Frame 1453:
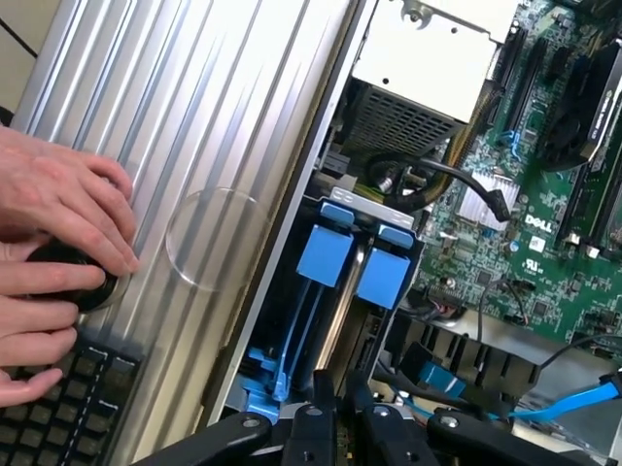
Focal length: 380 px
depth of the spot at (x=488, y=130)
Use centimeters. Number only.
34.2
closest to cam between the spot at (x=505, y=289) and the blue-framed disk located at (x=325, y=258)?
blue-framed disk located at (x=325, y=258)
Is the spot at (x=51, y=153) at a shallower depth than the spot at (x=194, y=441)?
No
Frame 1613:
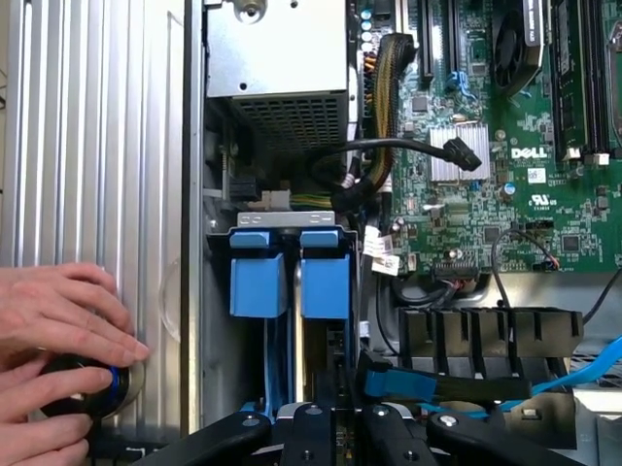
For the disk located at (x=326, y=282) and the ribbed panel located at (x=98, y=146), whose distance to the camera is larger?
ribbed panel
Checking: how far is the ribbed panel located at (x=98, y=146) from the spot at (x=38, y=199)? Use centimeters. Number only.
7.8
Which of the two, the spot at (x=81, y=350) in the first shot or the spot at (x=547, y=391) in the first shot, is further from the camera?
spot at (x=547, y=391) in the first shot
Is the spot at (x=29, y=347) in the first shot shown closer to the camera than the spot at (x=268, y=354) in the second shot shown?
No
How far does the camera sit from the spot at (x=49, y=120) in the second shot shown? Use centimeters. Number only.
37.0
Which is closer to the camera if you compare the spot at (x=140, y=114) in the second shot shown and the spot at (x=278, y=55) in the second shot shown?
spot at (x=278, y=55) in the second shot shown
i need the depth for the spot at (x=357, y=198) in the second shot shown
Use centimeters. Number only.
24.3
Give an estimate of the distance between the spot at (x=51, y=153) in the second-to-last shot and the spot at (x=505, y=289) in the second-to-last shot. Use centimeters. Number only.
38.5
